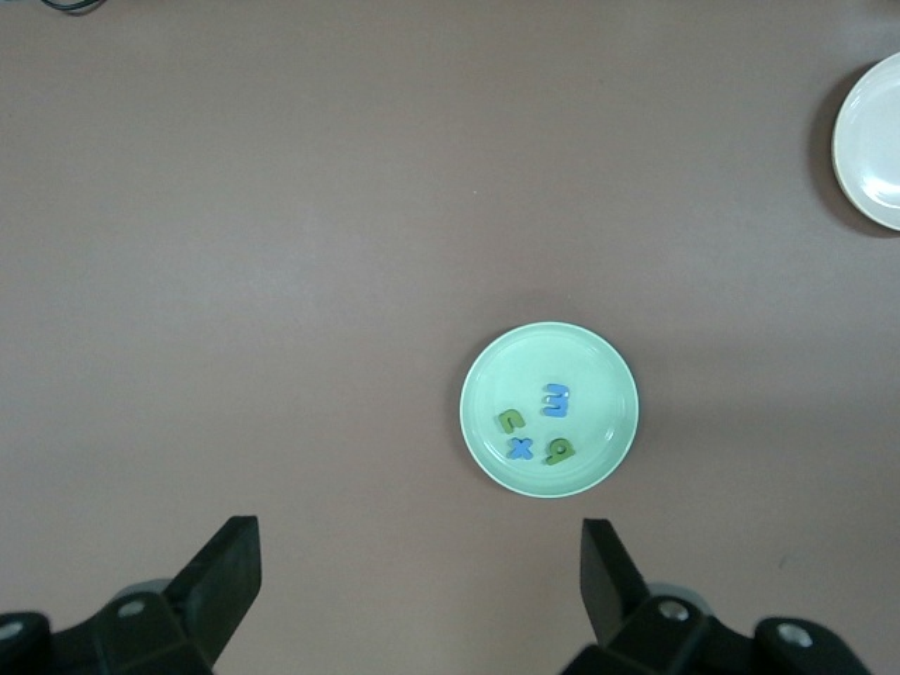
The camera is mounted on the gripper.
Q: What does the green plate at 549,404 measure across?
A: 19.9 centimeters
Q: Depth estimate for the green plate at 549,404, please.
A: 63.1 centimeters
